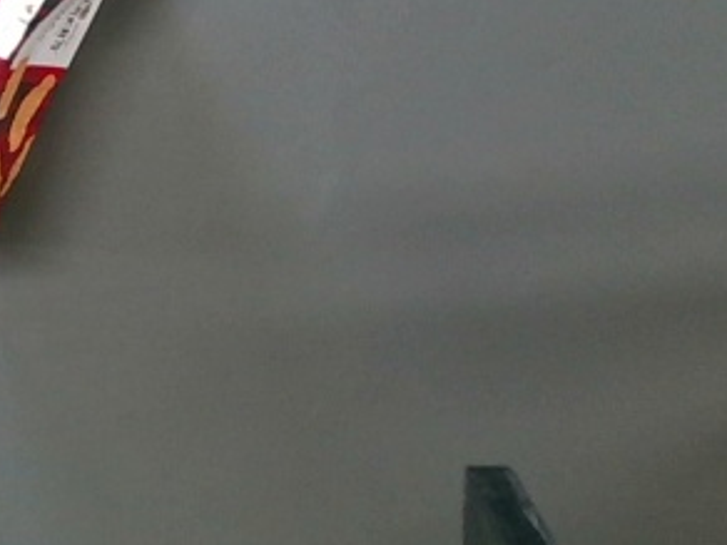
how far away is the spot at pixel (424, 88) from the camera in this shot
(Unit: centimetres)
55.4 cm
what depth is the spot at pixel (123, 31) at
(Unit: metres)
0.523 m
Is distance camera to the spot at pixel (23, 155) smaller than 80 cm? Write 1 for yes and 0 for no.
1
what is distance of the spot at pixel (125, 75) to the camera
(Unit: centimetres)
53.1 cm
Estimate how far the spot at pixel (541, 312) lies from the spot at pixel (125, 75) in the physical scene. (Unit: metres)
0.284 m
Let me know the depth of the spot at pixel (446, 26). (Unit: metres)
0.545 m
